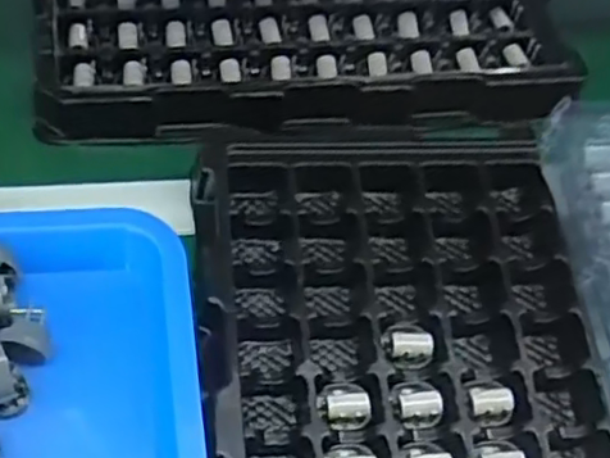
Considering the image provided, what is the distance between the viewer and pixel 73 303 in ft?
1.337

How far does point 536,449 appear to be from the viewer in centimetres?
39.4

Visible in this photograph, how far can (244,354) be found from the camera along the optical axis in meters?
0.420

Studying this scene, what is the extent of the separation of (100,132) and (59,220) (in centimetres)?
9.5

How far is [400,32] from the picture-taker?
0.572 m

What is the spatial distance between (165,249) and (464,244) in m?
0.182

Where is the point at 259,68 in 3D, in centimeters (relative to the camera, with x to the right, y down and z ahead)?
(-3.2, -10.4, 53.4)

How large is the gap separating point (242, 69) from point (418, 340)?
0.224 metres

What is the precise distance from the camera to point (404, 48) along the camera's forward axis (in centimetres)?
56.3

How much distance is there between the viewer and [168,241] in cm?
41.4

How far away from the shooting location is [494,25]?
23.17 inches

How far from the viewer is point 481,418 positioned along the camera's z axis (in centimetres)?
40.4

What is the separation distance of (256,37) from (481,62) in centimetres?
15.2

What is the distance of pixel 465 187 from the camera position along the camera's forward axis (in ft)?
1.634

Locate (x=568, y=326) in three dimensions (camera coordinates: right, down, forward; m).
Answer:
(0.141, 0.055, 0.444)

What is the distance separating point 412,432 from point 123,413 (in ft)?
0.479

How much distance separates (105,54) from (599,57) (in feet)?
4.690

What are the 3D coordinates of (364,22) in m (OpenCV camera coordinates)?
(0.038, -0.140, 0.572)
